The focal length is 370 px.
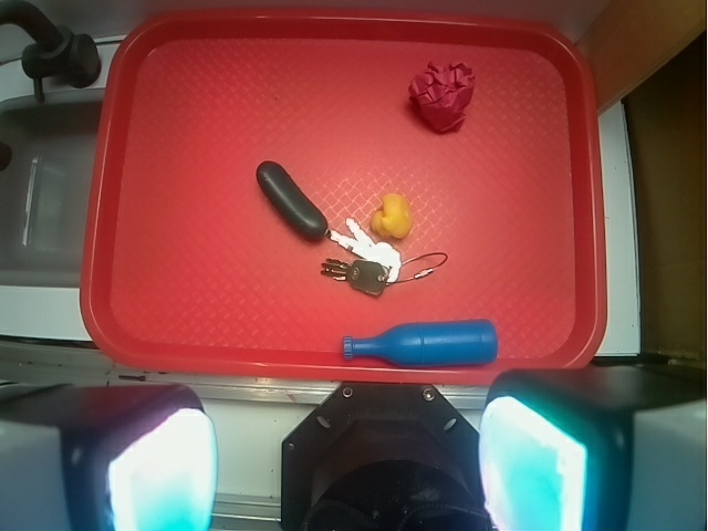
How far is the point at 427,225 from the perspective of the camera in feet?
0.977

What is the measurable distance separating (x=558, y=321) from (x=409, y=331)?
12.9cm

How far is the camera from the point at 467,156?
0.303 meters

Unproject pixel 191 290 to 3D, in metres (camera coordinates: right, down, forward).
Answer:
(-0.117, 0.016, 0.295)

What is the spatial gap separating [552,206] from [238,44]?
0.307m

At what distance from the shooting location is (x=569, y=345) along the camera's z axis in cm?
28.3

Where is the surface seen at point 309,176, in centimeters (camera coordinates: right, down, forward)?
(-2.2, -7.8, 30.2)

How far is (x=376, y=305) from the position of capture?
292mm

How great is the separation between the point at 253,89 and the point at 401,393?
0.279 metres

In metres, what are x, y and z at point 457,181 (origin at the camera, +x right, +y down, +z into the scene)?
(0.101, -0.074, 0.301)

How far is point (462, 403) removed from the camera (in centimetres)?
28.2

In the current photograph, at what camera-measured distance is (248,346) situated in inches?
11.41

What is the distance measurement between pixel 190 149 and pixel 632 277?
396mm

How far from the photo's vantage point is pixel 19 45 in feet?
1.040

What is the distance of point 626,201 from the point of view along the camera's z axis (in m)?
0.306

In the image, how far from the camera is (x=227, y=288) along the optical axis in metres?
0.295

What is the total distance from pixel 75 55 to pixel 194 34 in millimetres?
105

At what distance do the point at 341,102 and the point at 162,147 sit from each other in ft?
0.519
